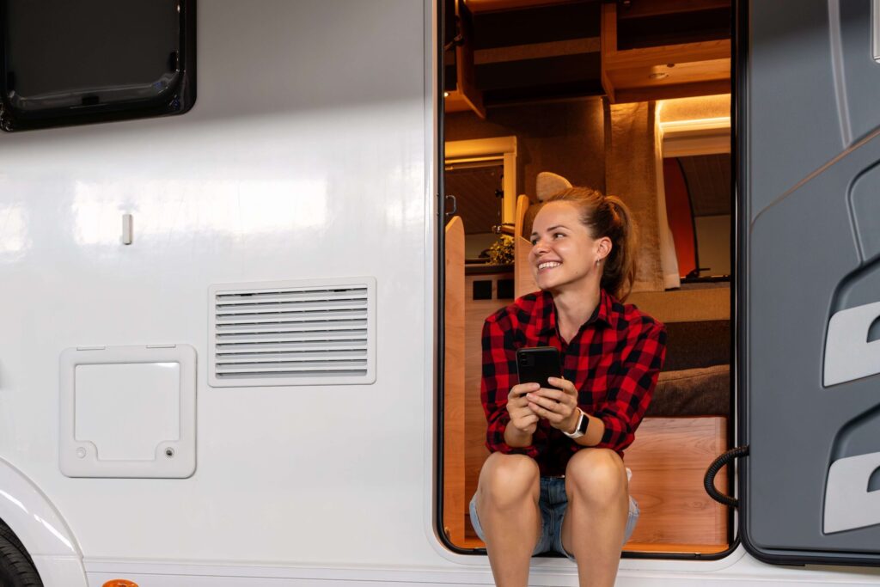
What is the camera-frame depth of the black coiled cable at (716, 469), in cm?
199.7
